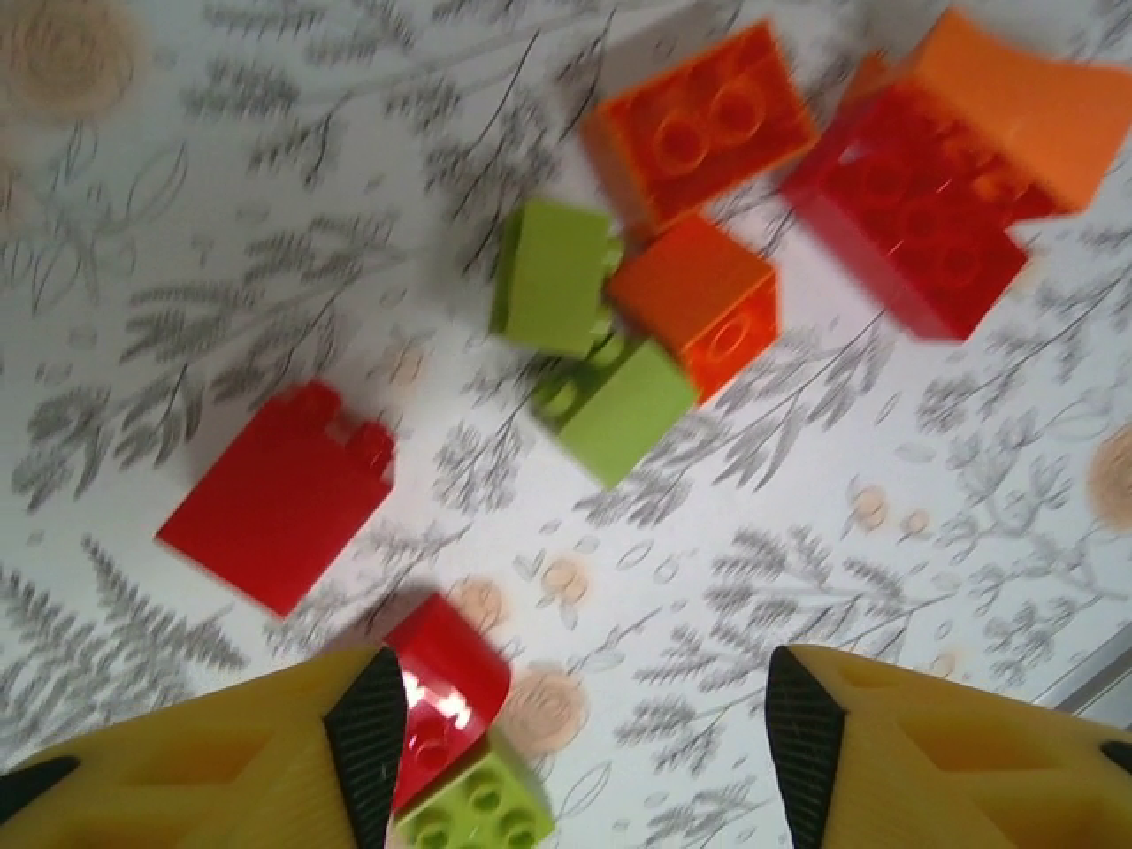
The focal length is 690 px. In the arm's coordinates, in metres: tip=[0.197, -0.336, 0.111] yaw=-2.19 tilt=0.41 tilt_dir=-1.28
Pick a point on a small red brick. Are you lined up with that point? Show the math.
Small red brick: pixel (443, 681)
Where the gripper would land: (489, 508)
Gap right in the picture ≈ -0.015 m
Gap up in the picture ≈ -0.040 m
Picture right, in the arm's axes = (cos(yaw), sin(yaw)) = (cos(-2.19), sin(-2.19)) = (-0.580, -0.814)
Picture up, in the arm's axes = (-sin(yaw), cos(yaw)) = (0.814, -0.580)
Move = gap right × picture right + gap up × picture up = -0.015 × (-0.580, -0.814) + (-0.040) × (0.814, -0.580) = (-0.024, 0.035) m
Target = tip + move = (0.197, -0.336) + (-0.024, 0.035) = (0.173, -0.301) m
Distance to move = √((-0.024)² + 0.035²) = 0.042 m
Lined up (within 0.02 m)? 0.042 ≥ 0.02, so no
